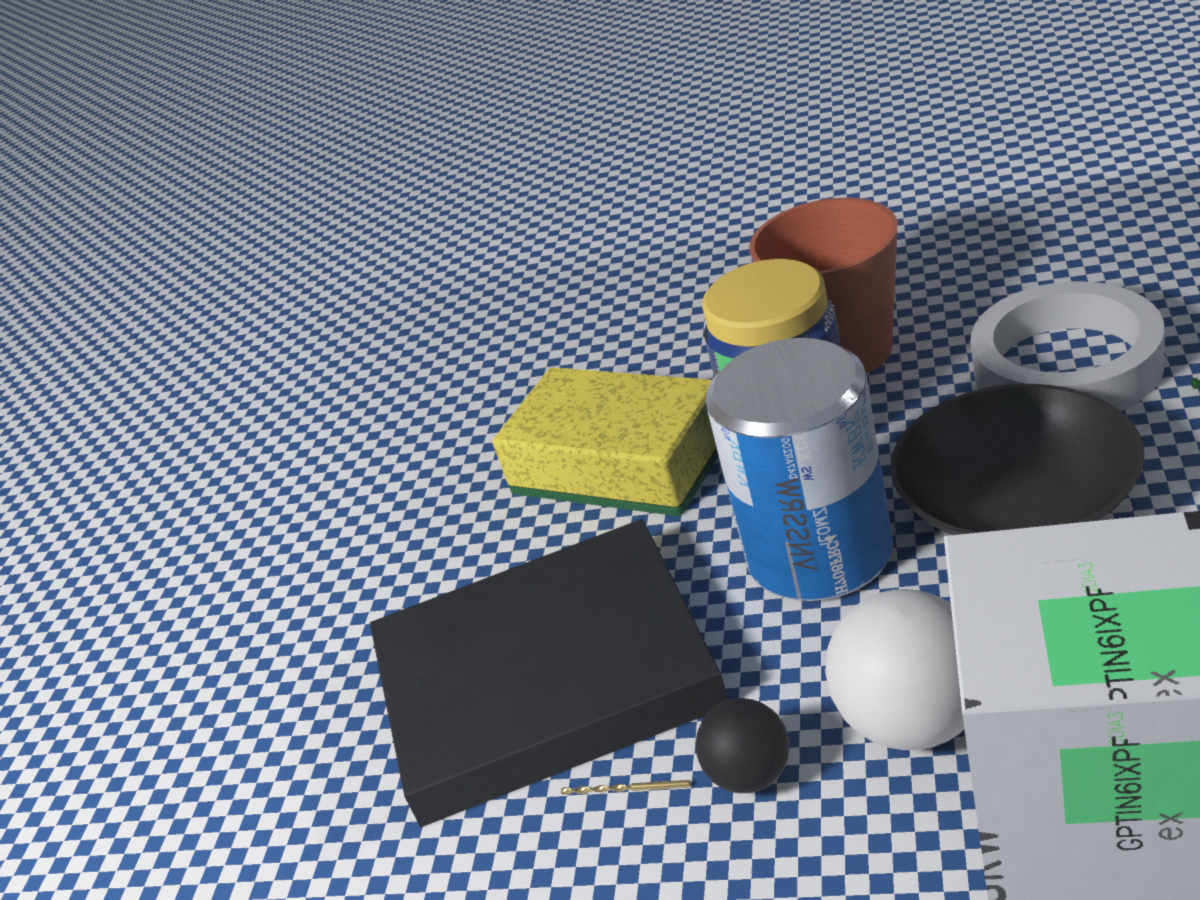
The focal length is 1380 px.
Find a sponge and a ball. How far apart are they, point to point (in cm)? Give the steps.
Sponge: pixel (610, 440), depth ~ 74.9 cm
Ball: pixel (897, 670), depth ~ 54.8 cm
Difference across the image ~ 14.6 cm
Depth difference = 74.9 - 54.8 = 20.1 cm
Total distance = sqrt(difference across the image**2 + depth difference**2) = sqrt(14.6**2 + 20.1**2) = 24.8 cm
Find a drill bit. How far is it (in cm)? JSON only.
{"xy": [631, 787], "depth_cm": 60.5}
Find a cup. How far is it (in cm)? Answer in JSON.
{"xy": [837, 245], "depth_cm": 82.6}
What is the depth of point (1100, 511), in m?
0.630
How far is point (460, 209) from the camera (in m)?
1.124
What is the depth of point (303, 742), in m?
0.682
